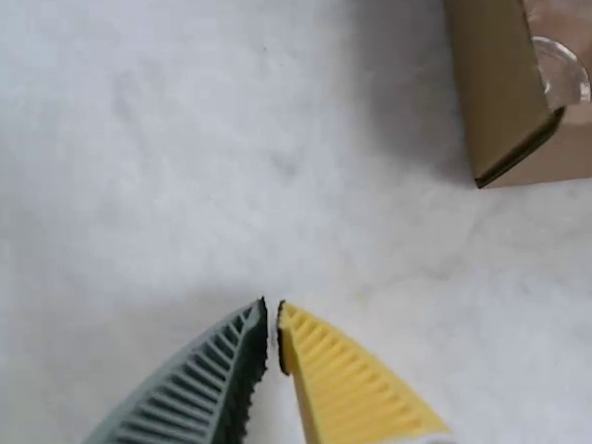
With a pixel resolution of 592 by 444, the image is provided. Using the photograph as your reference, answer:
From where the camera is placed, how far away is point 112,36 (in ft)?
0.548

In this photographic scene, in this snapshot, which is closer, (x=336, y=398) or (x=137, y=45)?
(x=336, y=398)

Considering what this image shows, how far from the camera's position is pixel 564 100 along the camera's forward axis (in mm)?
135

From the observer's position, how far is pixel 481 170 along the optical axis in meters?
0.140

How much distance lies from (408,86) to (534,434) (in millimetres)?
117

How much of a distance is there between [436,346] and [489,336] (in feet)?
0.054

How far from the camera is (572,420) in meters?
0.134

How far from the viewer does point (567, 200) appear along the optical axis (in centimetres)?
14.6

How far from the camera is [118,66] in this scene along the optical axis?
0.165 m

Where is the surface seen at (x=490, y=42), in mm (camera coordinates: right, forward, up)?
(53, 124, 49)

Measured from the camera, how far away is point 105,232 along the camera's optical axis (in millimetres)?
153

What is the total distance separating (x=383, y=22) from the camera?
0.532ft

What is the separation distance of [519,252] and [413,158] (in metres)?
0.045

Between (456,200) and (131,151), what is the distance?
112mm

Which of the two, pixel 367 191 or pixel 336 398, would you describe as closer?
pixel 336 398

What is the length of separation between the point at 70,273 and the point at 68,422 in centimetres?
4.7

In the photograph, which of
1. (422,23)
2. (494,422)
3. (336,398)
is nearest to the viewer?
(336,398)

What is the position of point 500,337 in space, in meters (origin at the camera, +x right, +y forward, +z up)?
(0.063, 0.139, -0.036)

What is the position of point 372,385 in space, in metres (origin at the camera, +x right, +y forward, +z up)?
(0.016, 0.092, -0.033)

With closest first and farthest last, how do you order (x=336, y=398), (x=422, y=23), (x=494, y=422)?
(x=336, y=398) → (x=494, y=422) → (x=422, y=23)

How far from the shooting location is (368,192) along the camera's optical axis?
0.495 feet

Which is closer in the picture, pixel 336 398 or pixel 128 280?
pixel 336 398

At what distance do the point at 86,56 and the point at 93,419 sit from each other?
125 mm
